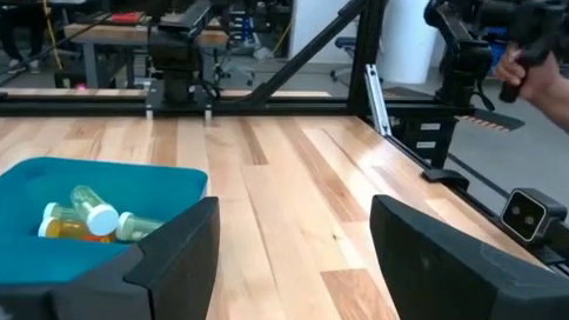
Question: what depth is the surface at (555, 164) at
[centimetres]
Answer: Roughly 246.9 centimetres

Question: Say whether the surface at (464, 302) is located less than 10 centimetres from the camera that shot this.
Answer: Yes

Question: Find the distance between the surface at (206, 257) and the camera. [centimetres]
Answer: Roughly 8.9 centimetres

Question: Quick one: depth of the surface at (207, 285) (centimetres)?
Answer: Roughly 9.1 centimetres

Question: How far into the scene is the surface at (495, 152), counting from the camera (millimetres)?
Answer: Roughly 2574 millimetres

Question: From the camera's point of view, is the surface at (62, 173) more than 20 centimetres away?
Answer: Yes

